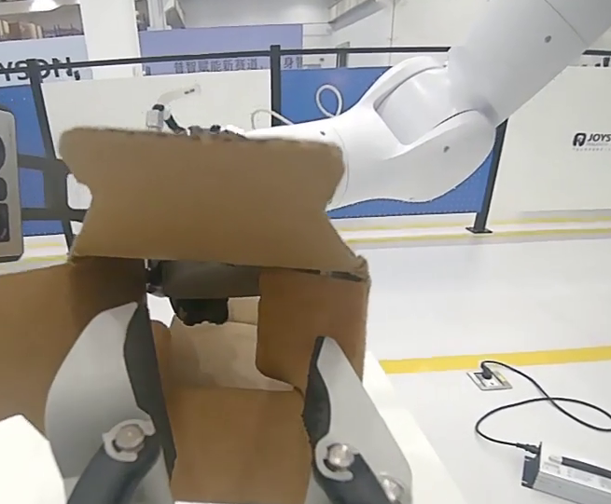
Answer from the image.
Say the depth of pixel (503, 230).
352.7 cm or so.
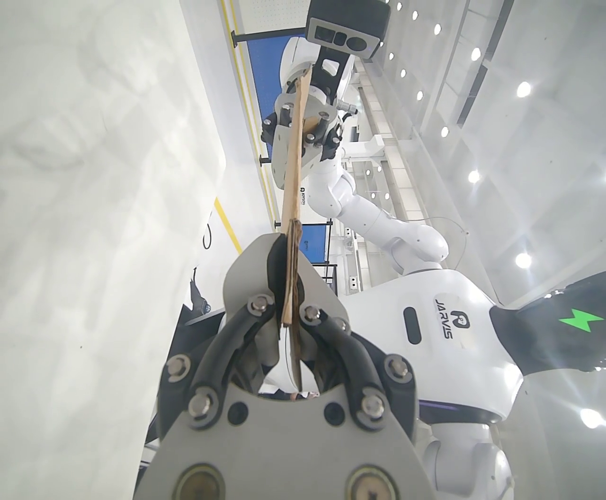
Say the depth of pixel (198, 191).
52.1 cm or so.
